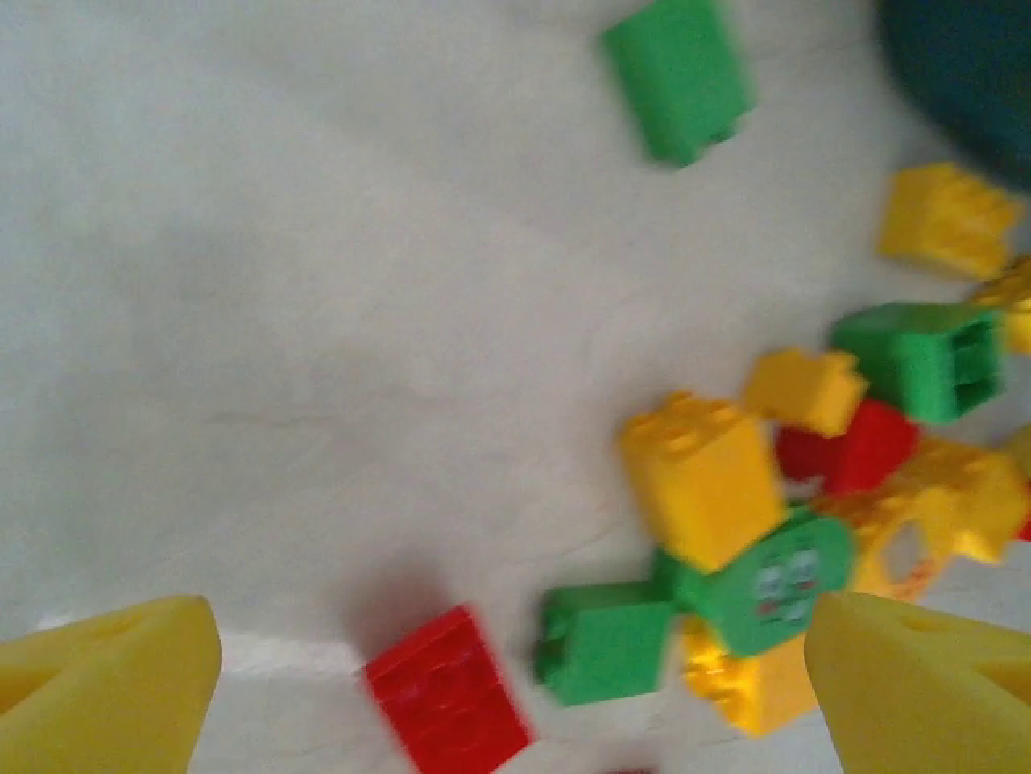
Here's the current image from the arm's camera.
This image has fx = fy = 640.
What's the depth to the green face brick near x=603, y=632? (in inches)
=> approximately 7.5 inches
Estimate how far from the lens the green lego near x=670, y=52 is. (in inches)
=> approximately 6.6 inches
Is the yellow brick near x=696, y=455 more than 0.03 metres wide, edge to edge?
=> yep
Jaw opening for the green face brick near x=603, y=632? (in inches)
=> approximately 1.6 inches
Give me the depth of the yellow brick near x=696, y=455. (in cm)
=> approximately 17.4 centimetres
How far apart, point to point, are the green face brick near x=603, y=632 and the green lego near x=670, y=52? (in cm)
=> approximately 16.6 centimetres
